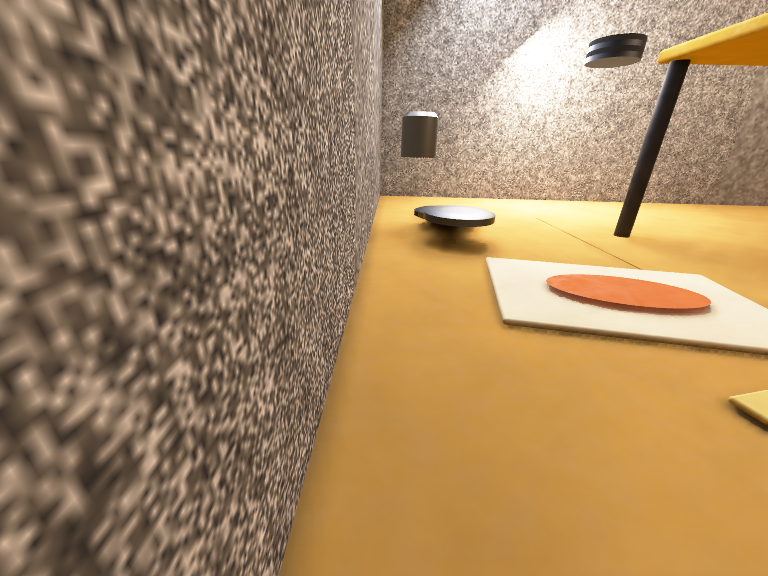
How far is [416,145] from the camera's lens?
1.521m

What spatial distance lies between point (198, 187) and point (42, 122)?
74mm

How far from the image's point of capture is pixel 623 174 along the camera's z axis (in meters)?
2.678

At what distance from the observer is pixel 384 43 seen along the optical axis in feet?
7.719

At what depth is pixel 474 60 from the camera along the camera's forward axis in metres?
2.381

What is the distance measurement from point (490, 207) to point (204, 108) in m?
2.420

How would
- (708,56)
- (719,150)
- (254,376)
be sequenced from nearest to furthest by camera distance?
(254,376) → (708,56) → (719,150)

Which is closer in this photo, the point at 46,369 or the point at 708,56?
the point at 46,369

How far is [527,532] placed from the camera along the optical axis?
1.166 ft

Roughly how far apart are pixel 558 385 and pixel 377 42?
1878 mm

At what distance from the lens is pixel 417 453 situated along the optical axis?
44.4 cm

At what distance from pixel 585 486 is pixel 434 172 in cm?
262.7

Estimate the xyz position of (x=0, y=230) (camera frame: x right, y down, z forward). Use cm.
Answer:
(-9.9, -1.5, 8.1)

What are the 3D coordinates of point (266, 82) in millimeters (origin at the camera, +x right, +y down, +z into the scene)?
(-92, -160, 246)

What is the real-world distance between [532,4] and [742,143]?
2061mm

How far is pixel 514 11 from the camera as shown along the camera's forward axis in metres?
2.257

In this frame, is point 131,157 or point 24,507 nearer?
point 24,507

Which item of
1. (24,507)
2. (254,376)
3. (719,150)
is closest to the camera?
(24,507)

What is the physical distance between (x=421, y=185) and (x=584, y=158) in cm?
136.5

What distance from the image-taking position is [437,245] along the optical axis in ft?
4.594

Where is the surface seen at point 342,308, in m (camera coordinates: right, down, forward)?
(-0.092, 0.045, 0.697)

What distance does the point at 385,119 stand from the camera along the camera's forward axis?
2.557 meters

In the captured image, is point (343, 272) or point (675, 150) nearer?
point (343, 272)
